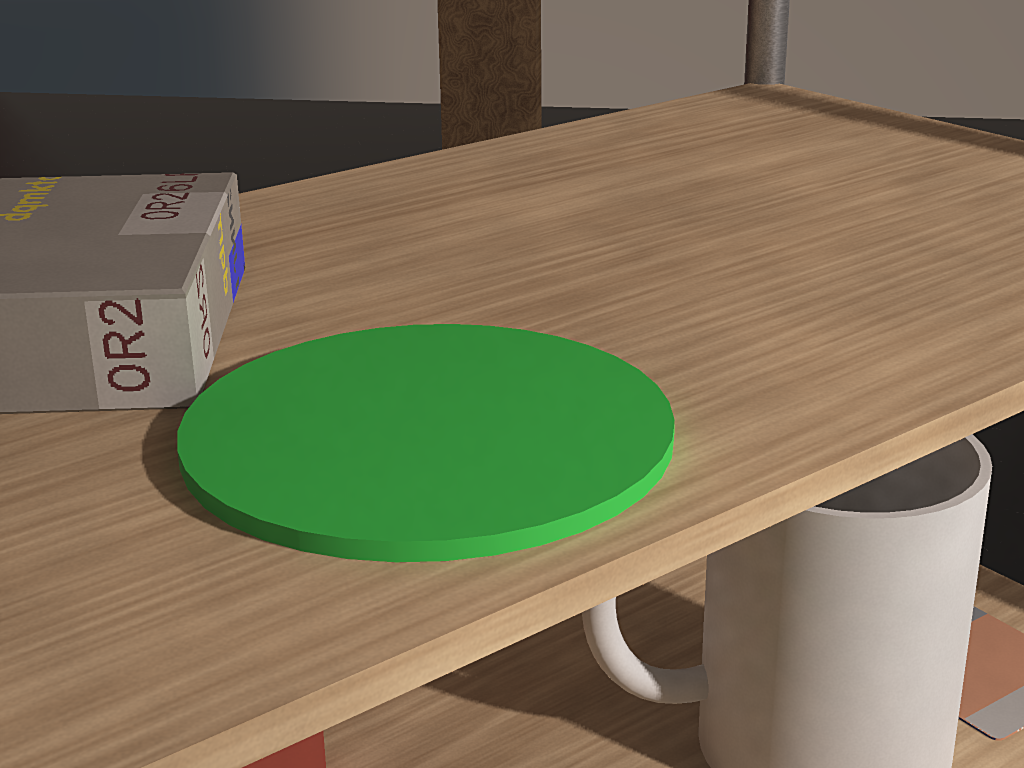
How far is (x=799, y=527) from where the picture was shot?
1.271 feet

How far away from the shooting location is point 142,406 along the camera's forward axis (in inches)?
12.03

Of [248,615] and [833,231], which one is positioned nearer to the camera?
[248,615]

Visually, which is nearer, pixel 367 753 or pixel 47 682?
pixel 47 682

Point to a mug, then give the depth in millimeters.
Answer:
[834,627], 395 millimeters

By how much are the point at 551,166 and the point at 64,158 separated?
3673 mm

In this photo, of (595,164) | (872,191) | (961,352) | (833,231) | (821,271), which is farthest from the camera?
(595,164)

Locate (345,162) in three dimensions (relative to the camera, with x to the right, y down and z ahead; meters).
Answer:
(-0.427, -0.568, 3.836)

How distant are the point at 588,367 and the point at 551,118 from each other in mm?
3977

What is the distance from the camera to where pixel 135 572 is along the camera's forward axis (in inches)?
9.80

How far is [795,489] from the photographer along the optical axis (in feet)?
0.906

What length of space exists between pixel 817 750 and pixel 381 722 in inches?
5.37

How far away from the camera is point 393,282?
0.373 m

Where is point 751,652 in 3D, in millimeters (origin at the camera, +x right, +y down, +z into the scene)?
(66, 74, 412)

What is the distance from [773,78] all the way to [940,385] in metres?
0.273

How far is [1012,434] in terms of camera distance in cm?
236.7

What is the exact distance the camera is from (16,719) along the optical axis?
0.699ft

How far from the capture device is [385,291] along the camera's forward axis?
367 millimetres
